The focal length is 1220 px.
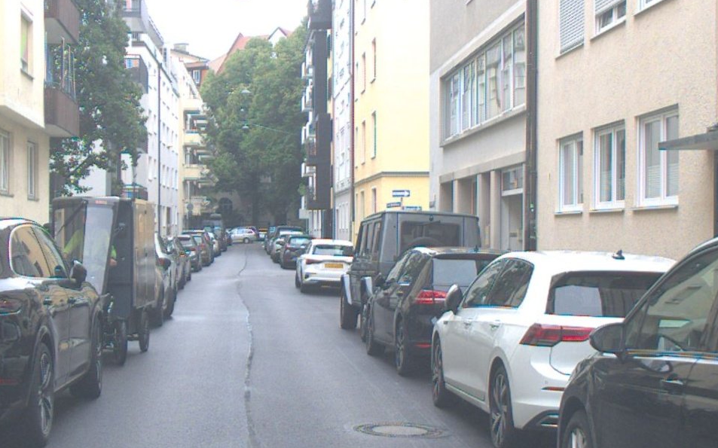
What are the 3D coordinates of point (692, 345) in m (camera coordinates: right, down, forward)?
(1.60, 0.56, 6.01)

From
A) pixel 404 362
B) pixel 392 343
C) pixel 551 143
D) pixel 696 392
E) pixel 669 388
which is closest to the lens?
pixel 696 392

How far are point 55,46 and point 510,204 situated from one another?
1690 cm

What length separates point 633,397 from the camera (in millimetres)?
6038

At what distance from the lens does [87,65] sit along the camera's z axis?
40.8m

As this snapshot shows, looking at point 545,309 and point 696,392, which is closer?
point 696,392

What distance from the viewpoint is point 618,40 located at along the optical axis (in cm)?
1949

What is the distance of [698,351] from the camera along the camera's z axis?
18.1 feet

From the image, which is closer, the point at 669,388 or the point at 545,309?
the point at 669,388

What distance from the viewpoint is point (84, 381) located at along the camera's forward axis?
1134 cm

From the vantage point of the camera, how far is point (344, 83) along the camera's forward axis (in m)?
69.9

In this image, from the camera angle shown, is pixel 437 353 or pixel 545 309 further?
pixel 437 353

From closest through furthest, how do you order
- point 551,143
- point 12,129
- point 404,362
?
point 404,362, point 551,143, point 12,129

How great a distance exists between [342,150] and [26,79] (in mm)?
44564

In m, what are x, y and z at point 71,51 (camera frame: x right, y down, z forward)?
(-9.11, -5.22, 38.06)

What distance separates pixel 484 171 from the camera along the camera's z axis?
1162 inches

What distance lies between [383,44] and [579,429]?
152ft

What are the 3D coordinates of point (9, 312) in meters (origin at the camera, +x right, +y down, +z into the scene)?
(-2.39, 0.58, 8.16)

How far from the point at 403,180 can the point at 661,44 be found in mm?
34838

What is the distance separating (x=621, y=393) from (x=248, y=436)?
3.88 meters

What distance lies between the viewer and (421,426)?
32.8 feet

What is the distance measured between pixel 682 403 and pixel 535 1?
64.8 ft

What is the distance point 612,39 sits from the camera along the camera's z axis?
19.7 metres
